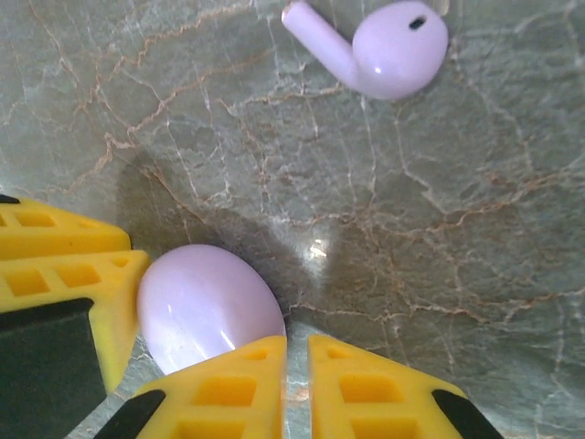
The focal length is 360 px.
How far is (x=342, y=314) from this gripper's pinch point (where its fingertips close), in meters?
0.015

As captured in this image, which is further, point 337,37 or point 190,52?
point 190,52

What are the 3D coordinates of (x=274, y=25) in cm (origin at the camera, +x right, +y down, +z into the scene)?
(-0.5, -4.2, 7.9)

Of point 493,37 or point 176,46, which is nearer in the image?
point 493,37

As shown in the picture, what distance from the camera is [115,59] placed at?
0.105 metres

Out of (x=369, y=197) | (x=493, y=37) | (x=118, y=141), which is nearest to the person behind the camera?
(x=493, y=37)

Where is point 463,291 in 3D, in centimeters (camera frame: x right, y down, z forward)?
(3.7, 1.6, 7.8)

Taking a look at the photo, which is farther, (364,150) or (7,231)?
(7,231)

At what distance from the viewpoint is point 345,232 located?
0.087 m

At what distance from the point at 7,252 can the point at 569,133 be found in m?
0.136

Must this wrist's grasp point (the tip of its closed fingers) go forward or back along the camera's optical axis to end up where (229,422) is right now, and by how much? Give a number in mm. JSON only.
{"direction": "back", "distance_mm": 36}

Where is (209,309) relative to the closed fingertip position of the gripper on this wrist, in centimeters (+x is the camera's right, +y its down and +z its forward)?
(-2.2, -1.2, -0.3)

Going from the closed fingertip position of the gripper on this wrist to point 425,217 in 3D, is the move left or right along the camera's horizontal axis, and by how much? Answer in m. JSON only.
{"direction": "right", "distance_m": 0.027}

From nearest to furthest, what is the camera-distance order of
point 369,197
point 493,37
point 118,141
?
point 493,37 → point 369,197 → point 118,141

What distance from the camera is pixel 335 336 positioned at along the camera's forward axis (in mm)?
99

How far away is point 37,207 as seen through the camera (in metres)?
0.118

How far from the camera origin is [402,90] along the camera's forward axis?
0.207ft

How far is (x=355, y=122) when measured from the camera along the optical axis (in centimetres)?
7.7

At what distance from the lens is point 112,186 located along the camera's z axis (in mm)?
125

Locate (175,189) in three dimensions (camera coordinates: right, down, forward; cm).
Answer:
(-3.7, -0.8, 11.0)

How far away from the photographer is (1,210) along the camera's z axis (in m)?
0.108

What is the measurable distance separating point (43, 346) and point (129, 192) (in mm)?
58

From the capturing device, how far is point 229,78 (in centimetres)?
8.9

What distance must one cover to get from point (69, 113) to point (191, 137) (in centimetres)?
5.6

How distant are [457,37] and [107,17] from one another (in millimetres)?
94

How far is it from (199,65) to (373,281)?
70mm

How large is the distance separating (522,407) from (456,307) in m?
0.027
